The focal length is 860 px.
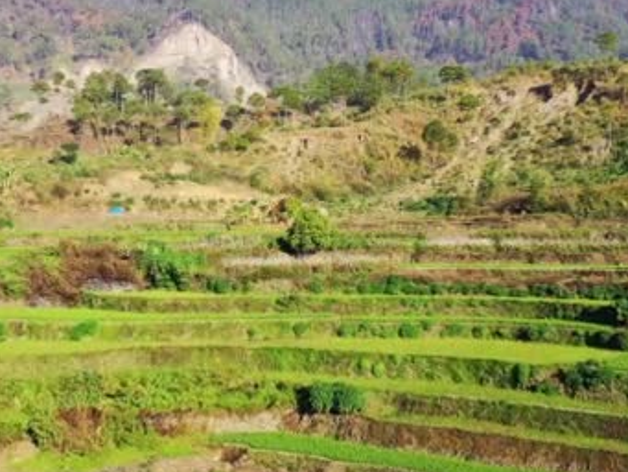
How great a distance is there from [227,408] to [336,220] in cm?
2899

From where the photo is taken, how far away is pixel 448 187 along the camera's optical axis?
7459 cm

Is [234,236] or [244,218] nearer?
[234,236]

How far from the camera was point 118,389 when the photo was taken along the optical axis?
29.1 m

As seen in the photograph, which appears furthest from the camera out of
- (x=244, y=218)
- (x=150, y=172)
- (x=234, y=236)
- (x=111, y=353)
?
(x=150, y=172)

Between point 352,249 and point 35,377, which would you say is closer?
point 35,377

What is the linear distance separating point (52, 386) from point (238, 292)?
43.1 feet

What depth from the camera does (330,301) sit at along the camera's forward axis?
3702 centimetres

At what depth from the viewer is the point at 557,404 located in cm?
2592

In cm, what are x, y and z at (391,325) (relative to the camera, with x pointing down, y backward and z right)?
(352, -3374, 304)

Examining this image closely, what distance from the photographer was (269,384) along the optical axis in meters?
29.3

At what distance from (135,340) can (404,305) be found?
1123 centimetres

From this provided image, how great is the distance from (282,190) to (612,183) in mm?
31366

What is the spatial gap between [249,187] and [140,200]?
11.5 meters

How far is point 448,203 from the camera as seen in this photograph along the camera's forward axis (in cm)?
6232

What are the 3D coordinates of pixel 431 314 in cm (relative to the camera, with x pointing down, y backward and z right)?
(325, -3554, 488)

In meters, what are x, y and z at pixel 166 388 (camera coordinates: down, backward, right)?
(5.15, -28.98, -4.99)

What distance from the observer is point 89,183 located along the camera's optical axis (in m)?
73.7

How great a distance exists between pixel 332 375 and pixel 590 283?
12466 millimetres

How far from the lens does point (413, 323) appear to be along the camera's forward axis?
3365 cm

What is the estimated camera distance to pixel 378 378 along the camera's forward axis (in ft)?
98.5

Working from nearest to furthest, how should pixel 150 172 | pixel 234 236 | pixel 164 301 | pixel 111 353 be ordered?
pixel 111 353 → pixel 164 301 → pixel 234 236 → pixel 150 172

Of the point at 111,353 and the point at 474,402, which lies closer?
the point at 474,402
